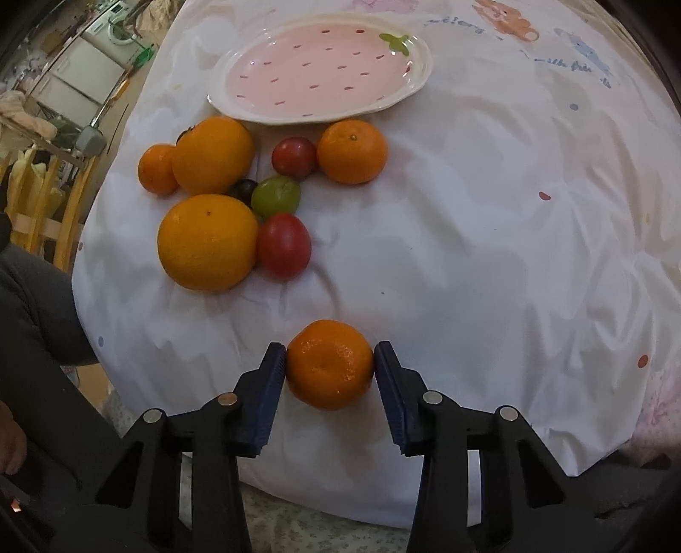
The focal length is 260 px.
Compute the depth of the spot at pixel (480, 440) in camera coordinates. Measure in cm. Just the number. 6.2
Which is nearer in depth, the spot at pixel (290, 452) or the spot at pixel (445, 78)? spot at pixel (290, 452)
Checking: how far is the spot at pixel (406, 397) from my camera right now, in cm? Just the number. 7.9
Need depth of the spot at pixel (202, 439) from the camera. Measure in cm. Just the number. 5.8
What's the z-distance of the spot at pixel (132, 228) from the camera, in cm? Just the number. 17.5
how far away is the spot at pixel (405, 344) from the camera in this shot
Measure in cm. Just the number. 12.7
